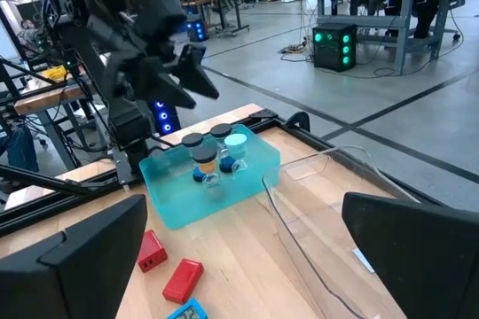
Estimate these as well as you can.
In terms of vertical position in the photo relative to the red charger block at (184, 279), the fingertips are further up.
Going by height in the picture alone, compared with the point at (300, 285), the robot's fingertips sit higher.
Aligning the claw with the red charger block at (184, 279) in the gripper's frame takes 6 centimeters left and 25 centimeters down.
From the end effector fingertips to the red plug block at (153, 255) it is 39 centimeters.
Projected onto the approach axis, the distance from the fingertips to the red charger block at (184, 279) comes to 23 centimeters.
